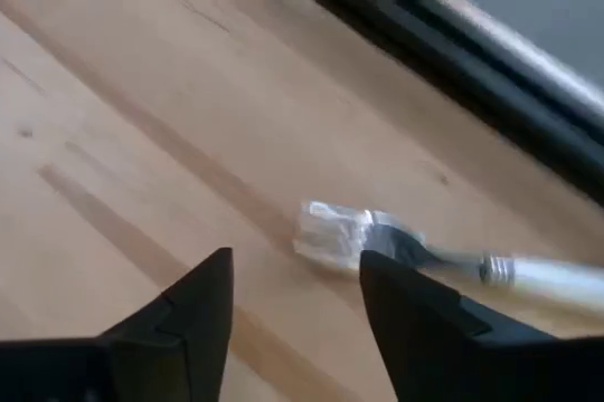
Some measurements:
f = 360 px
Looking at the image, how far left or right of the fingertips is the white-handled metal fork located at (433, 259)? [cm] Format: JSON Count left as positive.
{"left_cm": -5.4}

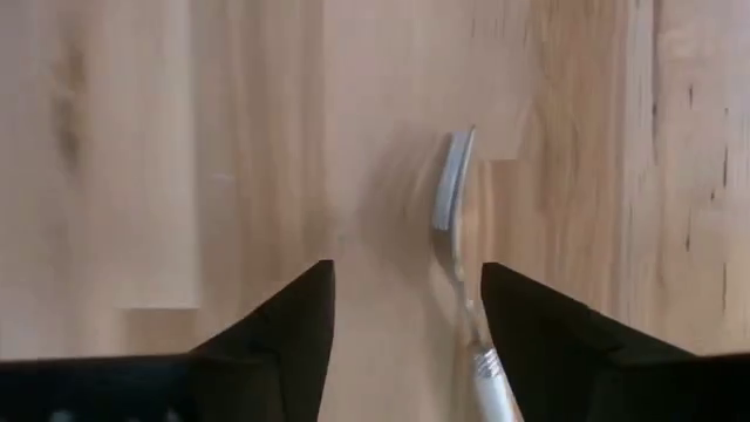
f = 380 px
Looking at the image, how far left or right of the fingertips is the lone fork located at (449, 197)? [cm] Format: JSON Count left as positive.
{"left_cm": -1.5}

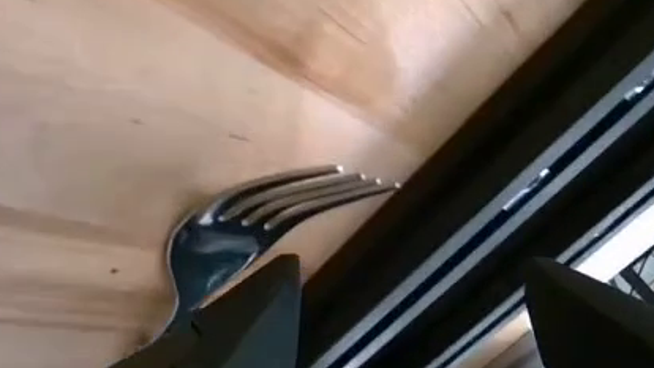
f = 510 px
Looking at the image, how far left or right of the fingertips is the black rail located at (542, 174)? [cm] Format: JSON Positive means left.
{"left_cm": -3.1}

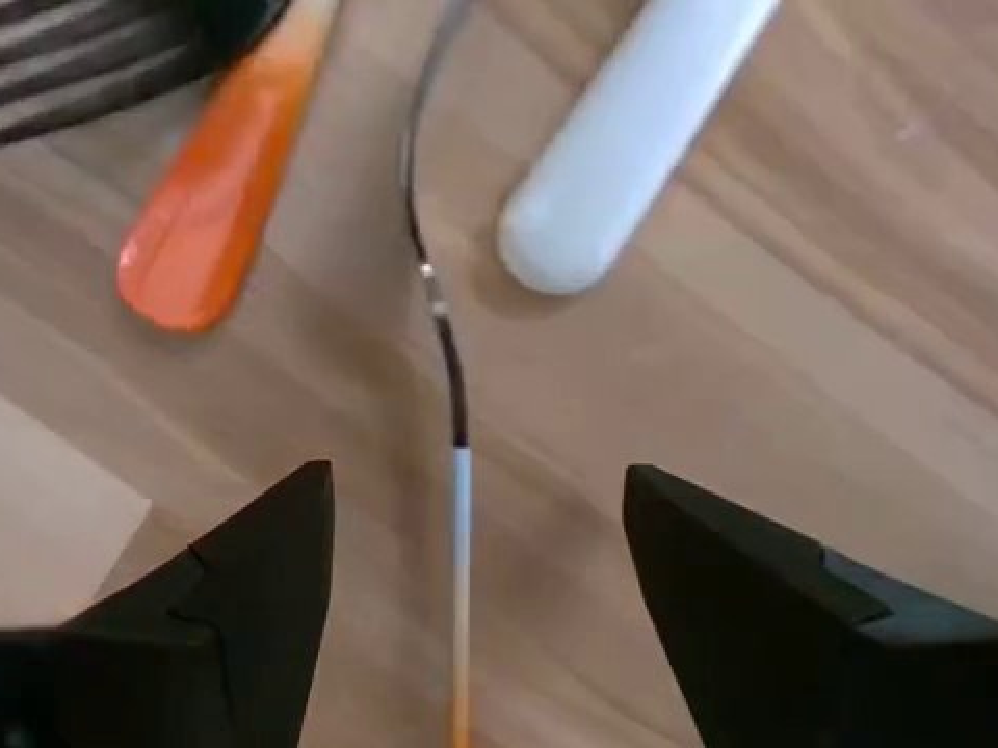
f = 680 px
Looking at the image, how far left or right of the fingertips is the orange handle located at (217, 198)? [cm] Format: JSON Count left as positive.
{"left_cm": 4.7}

